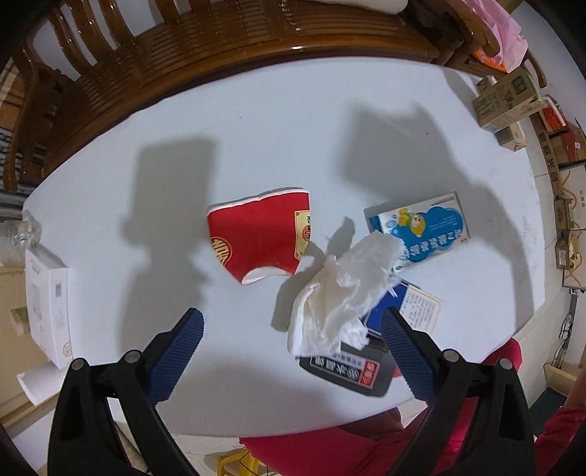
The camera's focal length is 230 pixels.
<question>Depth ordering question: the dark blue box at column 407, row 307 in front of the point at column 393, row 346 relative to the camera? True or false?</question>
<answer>false</answer>
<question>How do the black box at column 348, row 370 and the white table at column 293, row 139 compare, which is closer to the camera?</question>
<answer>the black box</answer>
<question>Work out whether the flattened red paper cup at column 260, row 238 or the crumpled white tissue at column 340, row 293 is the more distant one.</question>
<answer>the flattened red paper cup</answer>
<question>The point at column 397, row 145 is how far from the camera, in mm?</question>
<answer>221 mm</answer>
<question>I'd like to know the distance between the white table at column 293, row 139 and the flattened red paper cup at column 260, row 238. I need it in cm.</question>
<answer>11.3 cm</answer>
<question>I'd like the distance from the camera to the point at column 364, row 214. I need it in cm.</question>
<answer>22.2 cm</answer>
